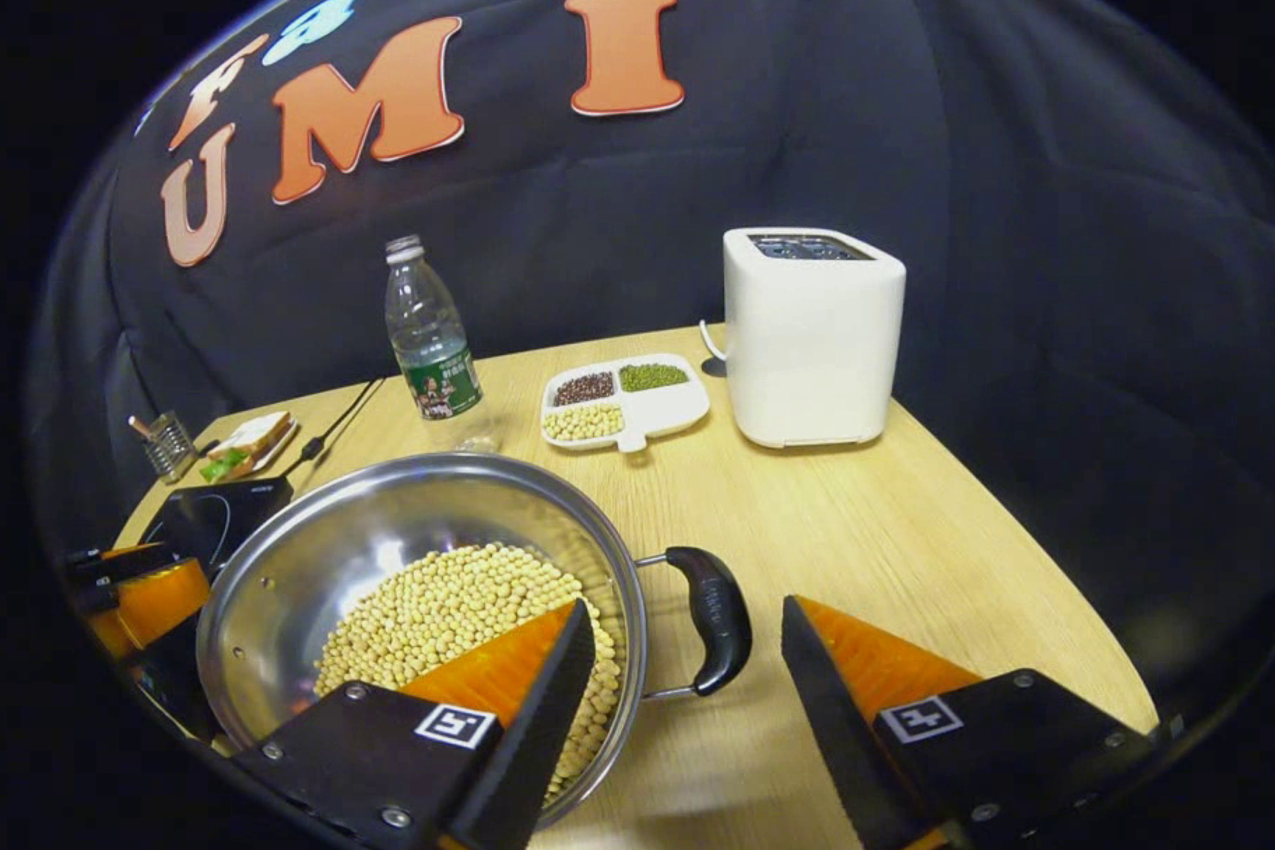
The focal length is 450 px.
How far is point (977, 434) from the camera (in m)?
0.66
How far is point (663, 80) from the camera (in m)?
0.46
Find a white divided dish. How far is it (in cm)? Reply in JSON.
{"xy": [624, 400], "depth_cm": 41.0}
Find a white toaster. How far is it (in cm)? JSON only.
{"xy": [811, 334], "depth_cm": 28.0}
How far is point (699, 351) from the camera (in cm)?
53.4
